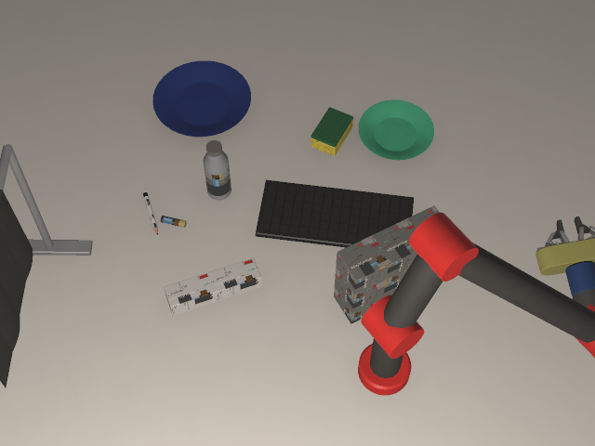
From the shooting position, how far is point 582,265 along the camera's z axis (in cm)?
166.9

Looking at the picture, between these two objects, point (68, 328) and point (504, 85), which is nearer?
point (68, 328)

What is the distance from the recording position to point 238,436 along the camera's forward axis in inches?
64.59

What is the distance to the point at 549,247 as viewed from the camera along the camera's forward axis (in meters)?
1.688

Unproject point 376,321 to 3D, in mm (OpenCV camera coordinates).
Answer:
(128, 158, 1525)

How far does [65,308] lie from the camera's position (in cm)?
177.3

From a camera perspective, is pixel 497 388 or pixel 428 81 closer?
pixel 497 388

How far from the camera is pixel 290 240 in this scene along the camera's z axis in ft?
6.063

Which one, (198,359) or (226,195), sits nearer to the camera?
(198,359)

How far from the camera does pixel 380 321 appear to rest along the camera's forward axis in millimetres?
1522

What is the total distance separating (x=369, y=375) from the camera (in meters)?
1.663

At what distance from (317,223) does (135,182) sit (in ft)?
1.268

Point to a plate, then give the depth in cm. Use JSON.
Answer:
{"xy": [396, 129], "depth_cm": 199.4}

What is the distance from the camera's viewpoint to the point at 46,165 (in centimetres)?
194.8

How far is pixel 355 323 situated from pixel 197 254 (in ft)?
1.108

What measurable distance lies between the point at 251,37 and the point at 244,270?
0.629 meters

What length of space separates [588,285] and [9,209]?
0.996 m

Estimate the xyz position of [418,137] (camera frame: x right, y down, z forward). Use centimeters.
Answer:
(25.5, -18.1, 198.1)
